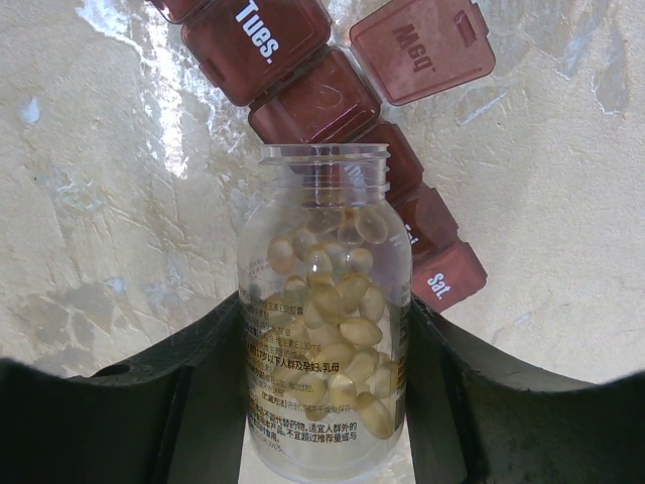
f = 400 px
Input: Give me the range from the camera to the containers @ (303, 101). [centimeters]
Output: 12.9 cm
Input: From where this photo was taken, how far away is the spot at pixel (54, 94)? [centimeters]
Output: 14.0 cm
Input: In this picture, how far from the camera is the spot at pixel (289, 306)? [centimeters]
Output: 9.9 cm
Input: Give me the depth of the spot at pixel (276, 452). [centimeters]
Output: 10.9 cm
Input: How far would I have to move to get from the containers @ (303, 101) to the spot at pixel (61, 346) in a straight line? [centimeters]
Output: 16.7 cm
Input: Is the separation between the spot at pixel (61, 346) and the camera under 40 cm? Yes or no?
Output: yes
